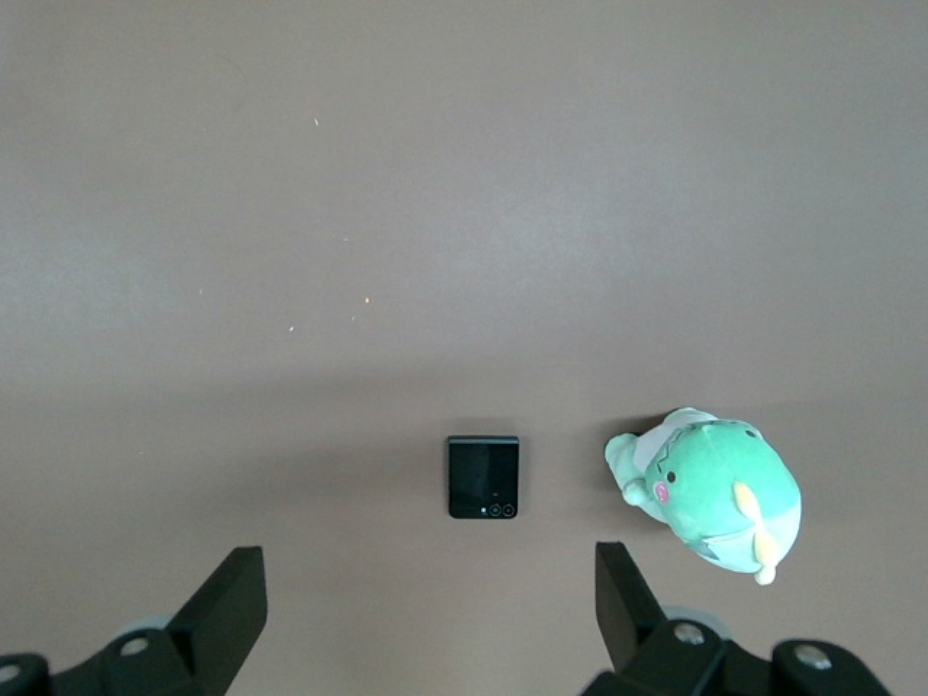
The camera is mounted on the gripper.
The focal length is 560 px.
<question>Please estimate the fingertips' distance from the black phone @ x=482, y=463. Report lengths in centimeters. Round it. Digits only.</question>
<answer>40</answer>
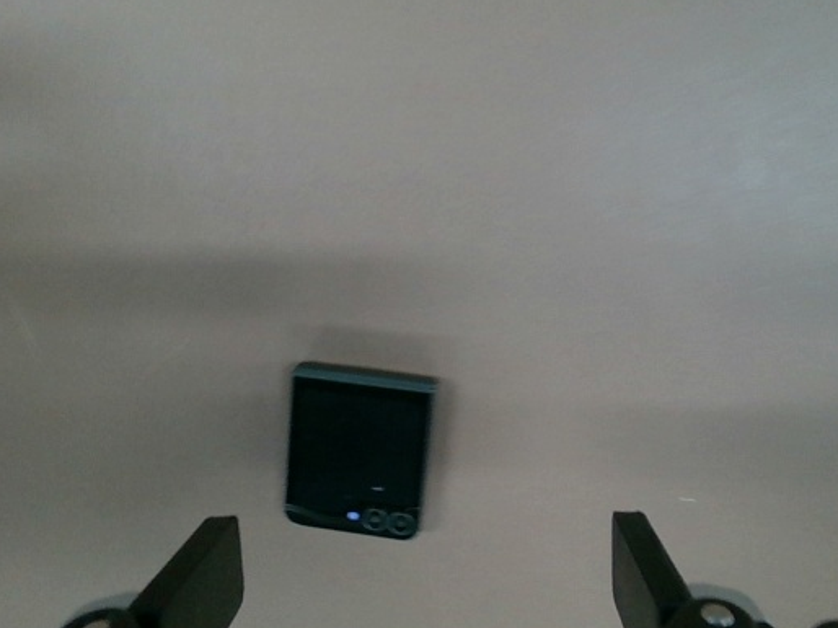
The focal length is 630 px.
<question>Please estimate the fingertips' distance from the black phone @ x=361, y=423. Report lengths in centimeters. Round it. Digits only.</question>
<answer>15</answer>
